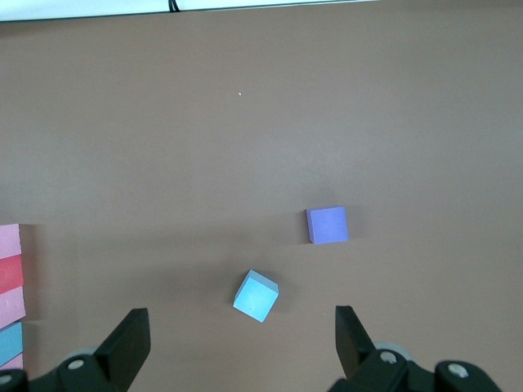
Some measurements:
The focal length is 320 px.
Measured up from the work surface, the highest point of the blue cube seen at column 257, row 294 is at 0.058 m.
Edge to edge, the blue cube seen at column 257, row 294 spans 0.063 m.
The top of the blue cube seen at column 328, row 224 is 0.060 m above the work surface.
